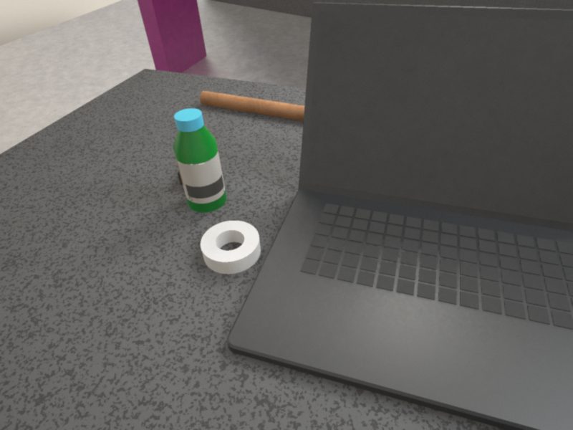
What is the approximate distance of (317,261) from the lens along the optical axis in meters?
0.41

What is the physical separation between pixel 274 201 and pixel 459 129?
22.9 cm

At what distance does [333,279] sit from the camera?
1.286 feet

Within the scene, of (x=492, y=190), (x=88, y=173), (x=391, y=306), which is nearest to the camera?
(x=391, y=306)

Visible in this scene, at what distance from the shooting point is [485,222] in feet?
1.45

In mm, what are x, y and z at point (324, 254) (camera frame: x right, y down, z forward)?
(40, 41, 418)

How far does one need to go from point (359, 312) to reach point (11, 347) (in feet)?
1.05

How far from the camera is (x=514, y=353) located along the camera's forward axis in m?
0.32

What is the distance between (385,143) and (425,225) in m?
0.10

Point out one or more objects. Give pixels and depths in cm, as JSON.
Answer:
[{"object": "laptop", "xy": [430, 214], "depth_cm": 45.7}, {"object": "bottle", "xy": [198, 162], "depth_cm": 44.9}]

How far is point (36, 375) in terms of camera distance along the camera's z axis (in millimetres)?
343

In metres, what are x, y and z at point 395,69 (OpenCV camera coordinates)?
(0.116, -0.156, 0.425)

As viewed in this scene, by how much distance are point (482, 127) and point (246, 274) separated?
0.960 ft

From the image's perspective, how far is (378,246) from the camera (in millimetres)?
423

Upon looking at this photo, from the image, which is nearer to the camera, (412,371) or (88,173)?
(412,371)

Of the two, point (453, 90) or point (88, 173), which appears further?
point (88, 173)

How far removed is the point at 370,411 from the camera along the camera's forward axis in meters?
0.31

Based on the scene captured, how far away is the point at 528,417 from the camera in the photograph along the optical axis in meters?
0.29
